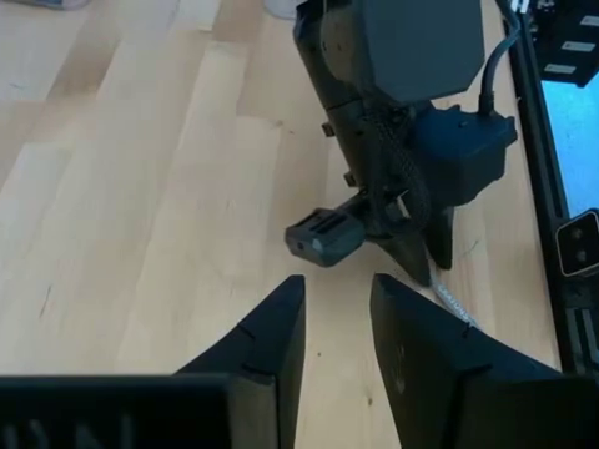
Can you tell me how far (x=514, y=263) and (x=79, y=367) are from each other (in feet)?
1.152

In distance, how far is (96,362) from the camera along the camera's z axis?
11.42 inches

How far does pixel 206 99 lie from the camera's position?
1.324 ft

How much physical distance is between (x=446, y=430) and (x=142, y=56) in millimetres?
460

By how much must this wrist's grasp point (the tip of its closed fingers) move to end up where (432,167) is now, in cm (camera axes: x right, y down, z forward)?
(6.8, -5.4, 12.9)

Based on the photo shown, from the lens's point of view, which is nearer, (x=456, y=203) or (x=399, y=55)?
(x=399, y=55)

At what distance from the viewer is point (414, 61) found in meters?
0.176

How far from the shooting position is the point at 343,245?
250mm

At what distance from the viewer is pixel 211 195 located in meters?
0.355

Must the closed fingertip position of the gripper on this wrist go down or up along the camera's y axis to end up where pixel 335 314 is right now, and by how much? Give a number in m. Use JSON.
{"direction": "down", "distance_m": 0.050}

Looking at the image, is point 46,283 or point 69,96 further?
point 69,96

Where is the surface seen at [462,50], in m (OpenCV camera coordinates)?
(0.073, -0.078, 0.180)

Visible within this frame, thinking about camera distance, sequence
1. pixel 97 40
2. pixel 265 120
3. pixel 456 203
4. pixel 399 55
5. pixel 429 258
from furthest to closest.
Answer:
pixel 97 40 → pixel 265 120 → pixel 429 258 → pixel 456 203 → pixel 399 55

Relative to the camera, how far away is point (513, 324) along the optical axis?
12.43 inches

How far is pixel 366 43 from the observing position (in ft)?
0.559

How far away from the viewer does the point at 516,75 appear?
0.440m

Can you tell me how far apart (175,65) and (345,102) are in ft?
0.815

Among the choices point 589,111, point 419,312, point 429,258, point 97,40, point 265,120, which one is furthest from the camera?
point 589,111

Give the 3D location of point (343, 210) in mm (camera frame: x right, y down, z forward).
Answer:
(29, -9, 266)

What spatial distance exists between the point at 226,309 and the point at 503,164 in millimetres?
217

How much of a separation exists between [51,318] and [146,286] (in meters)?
0.072

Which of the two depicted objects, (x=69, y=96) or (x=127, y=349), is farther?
(x=69, y=96)

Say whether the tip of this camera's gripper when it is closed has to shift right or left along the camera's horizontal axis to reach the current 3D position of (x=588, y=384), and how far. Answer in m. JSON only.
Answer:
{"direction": "right", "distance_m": 0.016}

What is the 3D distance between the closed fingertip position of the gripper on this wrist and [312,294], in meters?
0.213

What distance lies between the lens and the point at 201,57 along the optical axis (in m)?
0.428

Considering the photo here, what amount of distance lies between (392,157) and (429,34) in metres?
0.089

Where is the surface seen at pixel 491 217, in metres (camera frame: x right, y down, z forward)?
(0.170, -0.006, 0.358)
